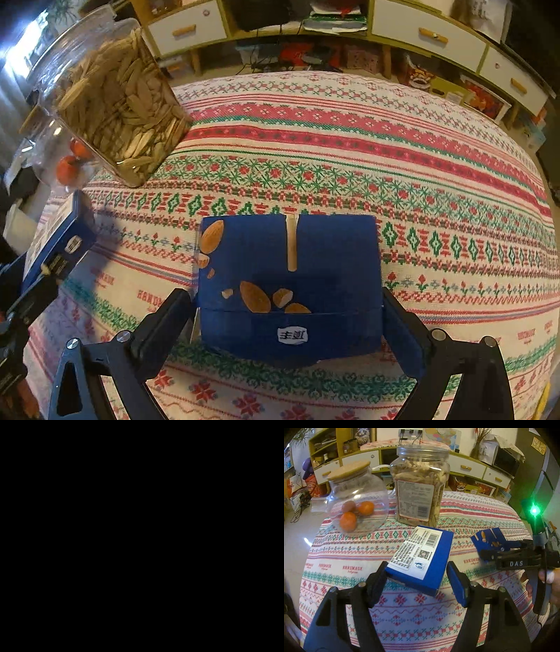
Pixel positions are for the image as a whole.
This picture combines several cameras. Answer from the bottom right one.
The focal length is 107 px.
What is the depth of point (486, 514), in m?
0.27
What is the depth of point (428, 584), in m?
0.09
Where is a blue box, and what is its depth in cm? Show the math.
Pixel: (422, 558)
Opposite edges: (397, 549), (446, 565)
Size in pixels = √((446 − 397)² + (565 − 549)²) = 52 px
Actual size ≈ 5.5 cm
Distance = focal length × actual size / size in pixels = 107 × 5.5 / 52 = 11.3 cm
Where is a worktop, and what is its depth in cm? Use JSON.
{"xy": [340, 566], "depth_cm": 14.5}
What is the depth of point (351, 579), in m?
0.14
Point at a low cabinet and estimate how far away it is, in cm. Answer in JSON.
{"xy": [467, 467], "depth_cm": 75.9}
